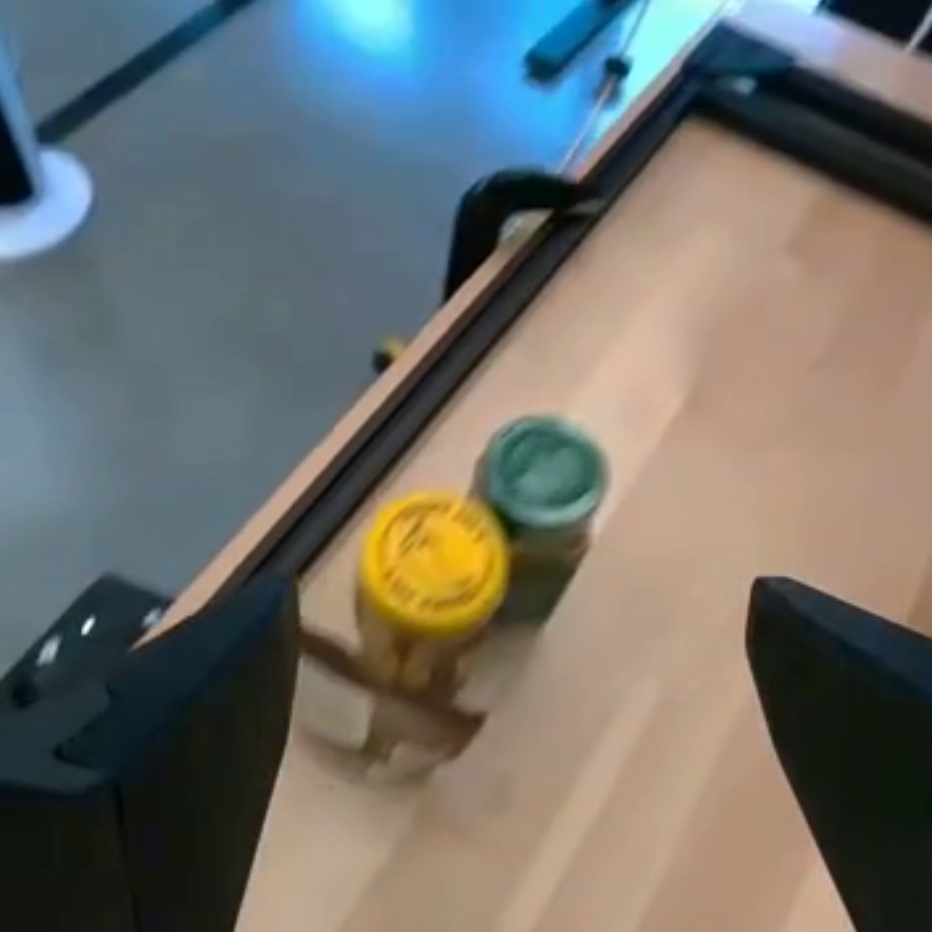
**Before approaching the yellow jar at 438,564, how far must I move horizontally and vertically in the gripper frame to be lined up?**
Left 0.7 cm and down 6.8 cm

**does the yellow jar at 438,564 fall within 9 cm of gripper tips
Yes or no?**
No

